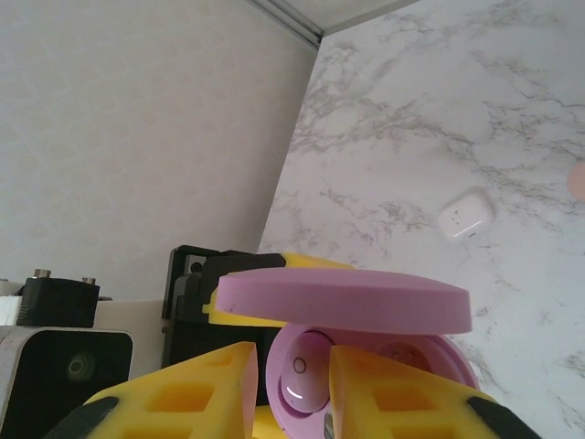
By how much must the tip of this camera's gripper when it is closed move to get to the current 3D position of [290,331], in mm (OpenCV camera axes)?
(-1, -3, 14)

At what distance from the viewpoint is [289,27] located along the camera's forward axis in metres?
0.78

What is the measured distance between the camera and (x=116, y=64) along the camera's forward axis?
60.2cm

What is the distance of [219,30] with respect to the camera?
27.59 inches

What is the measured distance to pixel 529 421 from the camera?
1.075ft

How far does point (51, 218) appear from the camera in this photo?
0.57 m

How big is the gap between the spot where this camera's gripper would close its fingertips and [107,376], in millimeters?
71

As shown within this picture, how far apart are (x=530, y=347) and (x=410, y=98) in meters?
0.36

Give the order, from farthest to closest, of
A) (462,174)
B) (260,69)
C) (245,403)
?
(260,69), (462,174), (245,403)

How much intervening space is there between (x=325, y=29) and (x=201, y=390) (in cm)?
84.6

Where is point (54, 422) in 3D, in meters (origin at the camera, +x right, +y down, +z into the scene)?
(-0.070, 0.059, 0.105)

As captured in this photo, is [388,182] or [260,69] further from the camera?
[260,69]

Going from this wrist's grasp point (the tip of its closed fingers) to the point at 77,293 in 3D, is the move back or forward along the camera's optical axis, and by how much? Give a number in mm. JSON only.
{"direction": "forward", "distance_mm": 33}

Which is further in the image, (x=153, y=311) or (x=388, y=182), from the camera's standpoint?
(x=388, y=182)

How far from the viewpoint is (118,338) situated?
0.13 m

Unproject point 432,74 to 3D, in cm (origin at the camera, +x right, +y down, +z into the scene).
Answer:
(20.0, -21.1, 51.1)

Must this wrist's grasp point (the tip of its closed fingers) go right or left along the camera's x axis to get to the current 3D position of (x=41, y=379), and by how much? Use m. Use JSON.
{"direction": "left", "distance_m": 0.073}

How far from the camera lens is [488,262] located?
1.276ft

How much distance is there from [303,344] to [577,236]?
353 millimetres

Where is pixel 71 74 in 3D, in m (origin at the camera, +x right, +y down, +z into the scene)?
(-0.350, -0.234, 0.566)

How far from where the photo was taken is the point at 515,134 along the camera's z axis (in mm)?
400

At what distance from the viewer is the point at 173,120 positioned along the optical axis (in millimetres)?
673

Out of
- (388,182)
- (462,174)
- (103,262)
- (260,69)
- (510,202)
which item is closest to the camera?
(510,202)

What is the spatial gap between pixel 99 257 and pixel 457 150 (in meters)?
0.59

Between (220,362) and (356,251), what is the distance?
18.76 inches

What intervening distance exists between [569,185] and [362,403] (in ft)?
1.27
